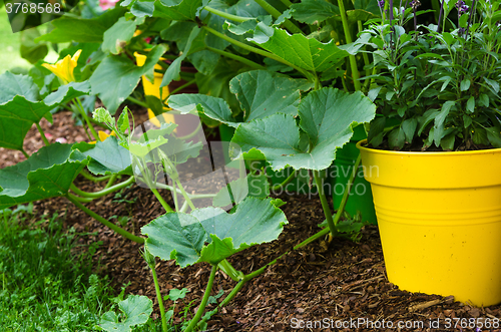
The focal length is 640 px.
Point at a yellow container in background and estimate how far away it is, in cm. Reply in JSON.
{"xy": [154, 85], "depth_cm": 175.2}
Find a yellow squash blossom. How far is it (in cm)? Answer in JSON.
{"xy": [64, 67], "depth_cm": 142.0}
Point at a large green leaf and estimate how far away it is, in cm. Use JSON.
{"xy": [213, 232], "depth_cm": 109.8}
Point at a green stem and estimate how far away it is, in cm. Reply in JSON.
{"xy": [258, 51], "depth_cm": 122.6}
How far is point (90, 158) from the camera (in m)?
1.182
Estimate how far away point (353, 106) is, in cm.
109.5
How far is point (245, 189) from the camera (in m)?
1.238
